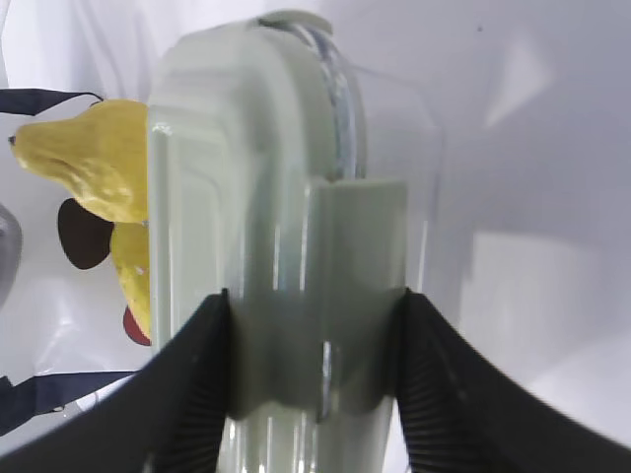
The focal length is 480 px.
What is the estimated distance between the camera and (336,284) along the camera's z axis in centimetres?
9.3

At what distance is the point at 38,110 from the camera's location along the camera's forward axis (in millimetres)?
391

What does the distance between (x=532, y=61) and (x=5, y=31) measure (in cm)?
81.3

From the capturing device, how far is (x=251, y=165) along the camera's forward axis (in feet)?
0.324

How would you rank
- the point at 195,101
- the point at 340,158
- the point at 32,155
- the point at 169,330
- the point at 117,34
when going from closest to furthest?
1. the point at 340,158
2. the point at 195,101
3. the point at 169,330
4. the point at 32,155
5. the point at 117,34

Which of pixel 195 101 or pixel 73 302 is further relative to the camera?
pixel 73 302

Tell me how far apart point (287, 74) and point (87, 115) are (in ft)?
0.718

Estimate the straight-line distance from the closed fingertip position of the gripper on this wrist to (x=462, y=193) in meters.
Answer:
0.061

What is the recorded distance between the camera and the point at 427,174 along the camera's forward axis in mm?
154

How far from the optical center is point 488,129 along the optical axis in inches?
5.31

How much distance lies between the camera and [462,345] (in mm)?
90

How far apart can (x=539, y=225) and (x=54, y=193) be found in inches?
13.17

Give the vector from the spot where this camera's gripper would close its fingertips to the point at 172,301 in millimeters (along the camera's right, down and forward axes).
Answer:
(-45, 1, 34)

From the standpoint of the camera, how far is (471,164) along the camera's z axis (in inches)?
5.57

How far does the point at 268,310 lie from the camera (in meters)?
0.099

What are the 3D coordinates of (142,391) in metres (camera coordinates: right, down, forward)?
(-0.027, 0.027, 0.075)

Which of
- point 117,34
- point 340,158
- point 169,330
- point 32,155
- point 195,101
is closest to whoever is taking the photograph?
point 340,158

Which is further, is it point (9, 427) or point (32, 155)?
point (9, 427)

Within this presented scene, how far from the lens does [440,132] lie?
147 mm

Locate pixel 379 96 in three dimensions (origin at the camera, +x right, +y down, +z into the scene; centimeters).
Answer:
(2.1, -4.1, 16.3)

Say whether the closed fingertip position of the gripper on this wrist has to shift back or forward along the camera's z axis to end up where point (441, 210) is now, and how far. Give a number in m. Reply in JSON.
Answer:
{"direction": "forward", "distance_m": 0.033}

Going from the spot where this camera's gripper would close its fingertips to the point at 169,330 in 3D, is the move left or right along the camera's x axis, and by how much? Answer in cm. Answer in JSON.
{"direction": "left", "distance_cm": 4.8}

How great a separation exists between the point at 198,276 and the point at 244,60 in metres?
0.061

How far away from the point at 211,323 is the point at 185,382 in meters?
0.020

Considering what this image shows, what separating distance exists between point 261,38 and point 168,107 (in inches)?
1.79

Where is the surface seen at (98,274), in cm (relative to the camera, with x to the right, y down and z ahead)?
(-16.5, 4.2, 36.7)

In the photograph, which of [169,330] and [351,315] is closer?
[351,315]
